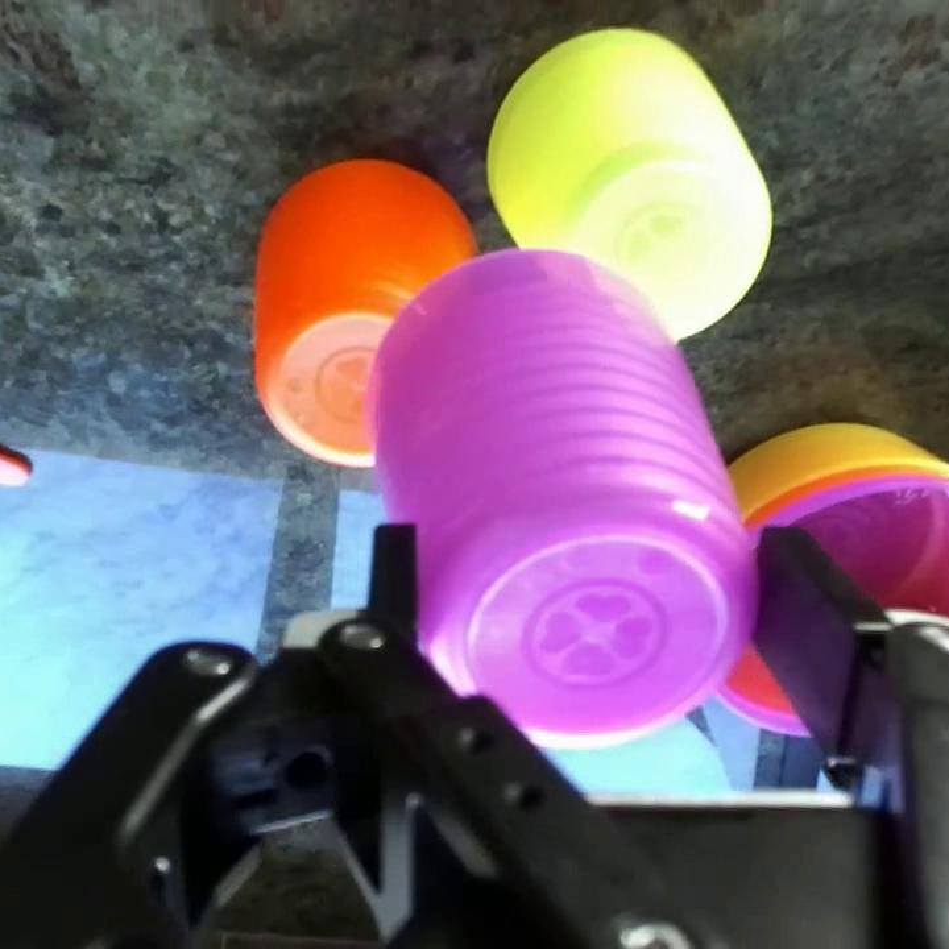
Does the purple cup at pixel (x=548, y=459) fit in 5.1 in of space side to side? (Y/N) Y.
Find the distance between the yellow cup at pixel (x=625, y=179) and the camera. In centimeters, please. 23.4 cm.
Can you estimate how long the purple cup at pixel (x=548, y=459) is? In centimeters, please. 9.6 cm.
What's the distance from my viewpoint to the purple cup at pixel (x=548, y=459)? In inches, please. 6.0 in.
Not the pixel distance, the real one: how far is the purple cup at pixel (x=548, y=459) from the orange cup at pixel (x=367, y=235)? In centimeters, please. 14.2 cm.
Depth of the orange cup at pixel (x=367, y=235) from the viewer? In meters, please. 0.273 m.
